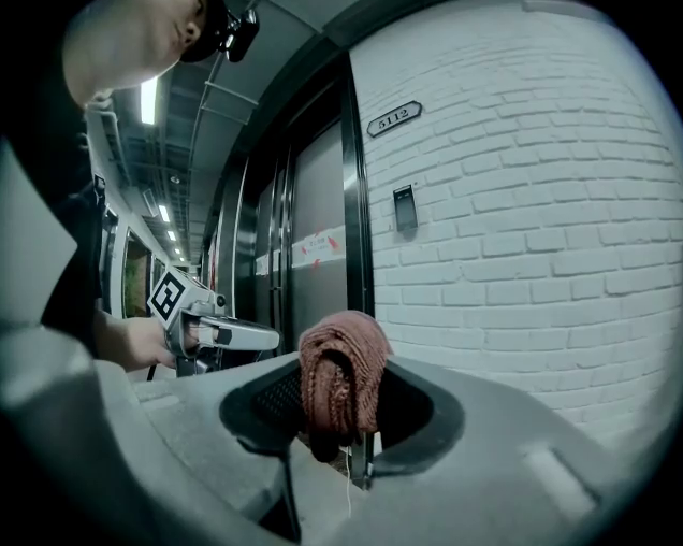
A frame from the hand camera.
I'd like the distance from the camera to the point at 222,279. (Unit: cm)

Depth: 188.2 cm.

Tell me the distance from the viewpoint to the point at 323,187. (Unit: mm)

About 1087 mm.

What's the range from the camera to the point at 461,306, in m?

Roughly 0.396 m from the viewpoint.

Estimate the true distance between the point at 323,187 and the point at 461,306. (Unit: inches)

About 43.2 in apart.

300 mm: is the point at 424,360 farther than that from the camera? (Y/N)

Y

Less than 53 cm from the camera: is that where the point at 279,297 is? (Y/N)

N

